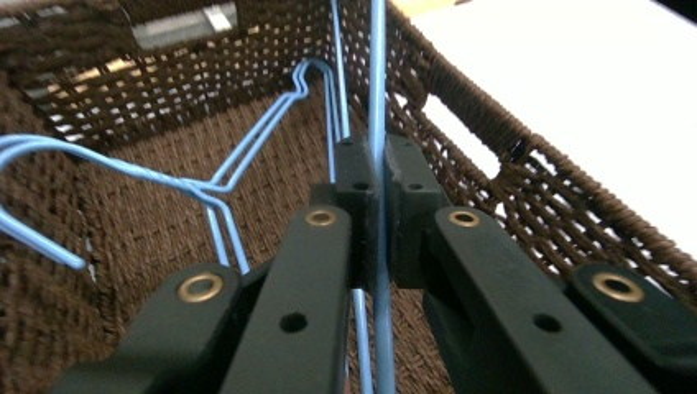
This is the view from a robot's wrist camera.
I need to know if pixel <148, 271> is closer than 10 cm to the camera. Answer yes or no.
No

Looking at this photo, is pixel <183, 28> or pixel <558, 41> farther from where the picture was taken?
Pixel <558, 41>

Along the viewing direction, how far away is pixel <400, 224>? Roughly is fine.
Around 9 cm

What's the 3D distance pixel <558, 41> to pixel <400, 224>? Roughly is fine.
Around 50 cm

